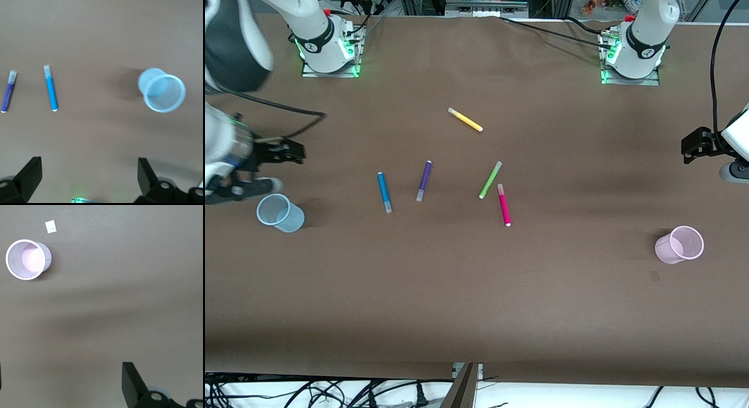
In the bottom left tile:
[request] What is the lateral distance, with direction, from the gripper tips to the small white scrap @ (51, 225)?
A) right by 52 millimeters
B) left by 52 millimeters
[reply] B
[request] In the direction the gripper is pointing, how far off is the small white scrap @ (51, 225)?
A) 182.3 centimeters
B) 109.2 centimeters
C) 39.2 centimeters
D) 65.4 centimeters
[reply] C
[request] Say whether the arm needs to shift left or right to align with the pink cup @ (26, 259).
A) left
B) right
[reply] A
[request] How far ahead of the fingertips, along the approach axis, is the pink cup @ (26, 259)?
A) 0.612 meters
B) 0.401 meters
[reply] B
